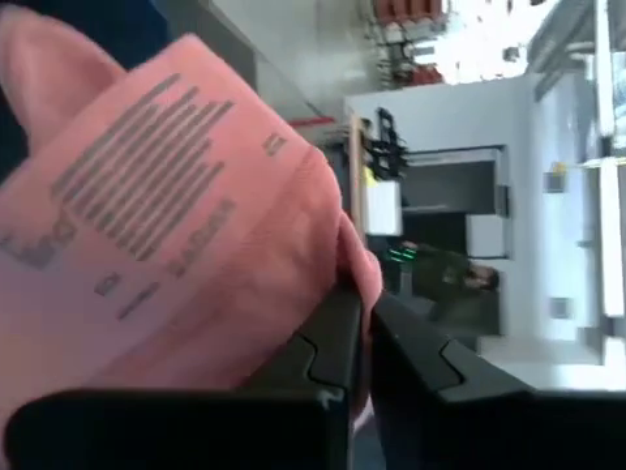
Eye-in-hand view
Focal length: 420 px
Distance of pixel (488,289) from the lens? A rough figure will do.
approx. 375 centimeters
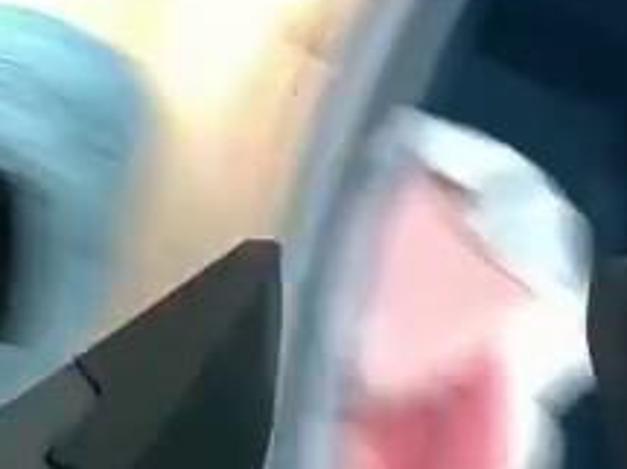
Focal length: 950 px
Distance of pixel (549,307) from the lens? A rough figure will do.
approx. 50 centimeters
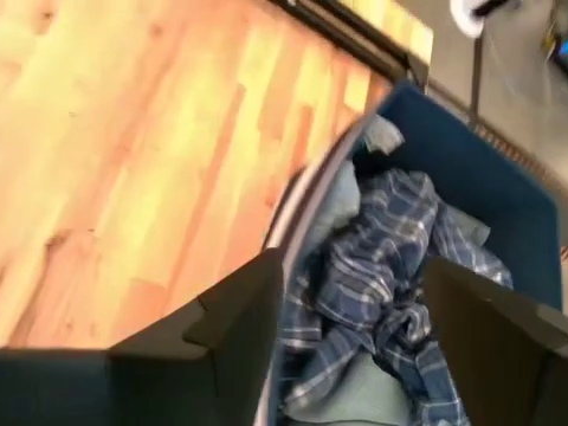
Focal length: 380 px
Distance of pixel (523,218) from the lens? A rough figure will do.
approx. 43 centimeters
